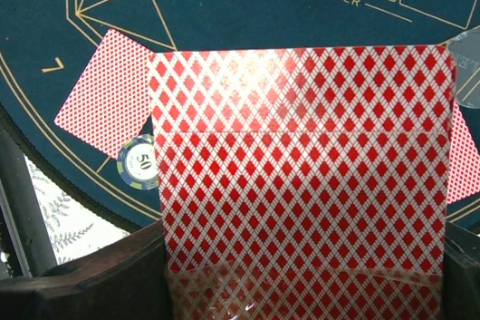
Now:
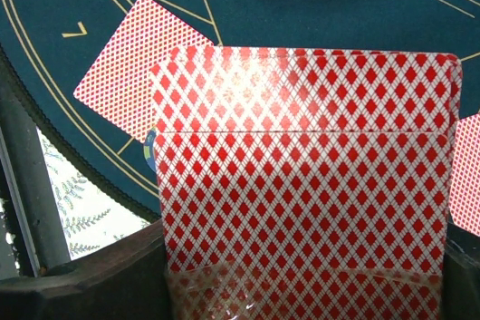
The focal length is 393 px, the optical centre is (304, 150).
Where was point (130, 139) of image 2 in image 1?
[107, 157]
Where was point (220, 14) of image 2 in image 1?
[180, 39]
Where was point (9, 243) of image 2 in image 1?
[4, 261]
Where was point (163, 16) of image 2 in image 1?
[130, 46]
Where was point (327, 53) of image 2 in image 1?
moved
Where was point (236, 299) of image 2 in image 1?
moved
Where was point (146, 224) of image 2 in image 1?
[130, 232]
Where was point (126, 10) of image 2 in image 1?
[97, 43]
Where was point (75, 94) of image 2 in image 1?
[56, 122]
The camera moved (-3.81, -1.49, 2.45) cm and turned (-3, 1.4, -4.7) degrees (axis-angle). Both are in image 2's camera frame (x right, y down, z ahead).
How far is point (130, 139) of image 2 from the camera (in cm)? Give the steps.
Match in image 1: (107, 157)
Lens distortion: small
Corrected for the turn = (107, 157) rotated by (3, -1.4, 4.7) degrees = (95, 120)
Shift in x = 95 - 130 = -35 px
Pixels from centre = 95 - 304 = -209 px
Depth = (focal length * move right - pixels from centre * move ahead) / shift = (393 * (-3.81) - (-209) * 2.45) / (-35) = (-1497.33 - (-512.05)) / (-35) = -985.28 / (-35) = 28.2 cm
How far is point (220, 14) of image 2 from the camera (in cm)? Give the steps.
Match in image 1: (180, 39)
Lens distortion: small
Corrected for the turn = (180, 39) rotated by (3, -1.4, 4.7) degrees = (178, 5)
Shift in x = 178 - 220 = -42 px
Pixels from centre = 178 - 304 = -126 px
Depth = (focal length * move right - pixels from centre * move ahead) / shift = (393 * (-3.81) - (-126) * 2.45) / (-42) = (-1497.33 - (-308.7)) / (-42) = -1188.63 / (-42) = 28.3 cm
